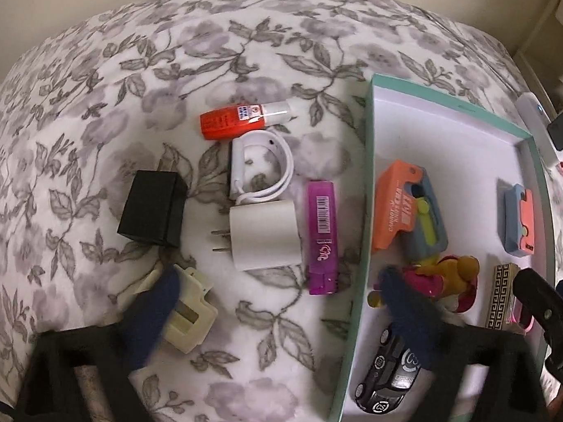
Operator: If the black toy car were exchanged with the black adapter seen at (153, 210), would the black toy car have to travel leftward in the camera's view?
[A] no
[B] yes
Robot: [B]
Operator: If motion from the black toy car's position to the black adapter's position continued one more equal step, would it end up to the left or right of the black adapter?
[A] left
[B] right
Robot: [A]
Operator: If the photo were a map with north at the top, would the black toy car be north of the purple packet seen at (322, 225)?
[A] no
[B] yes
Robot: [A]
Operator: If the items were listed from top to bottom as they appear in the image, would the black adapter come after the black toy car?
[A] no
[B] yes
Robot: [A]
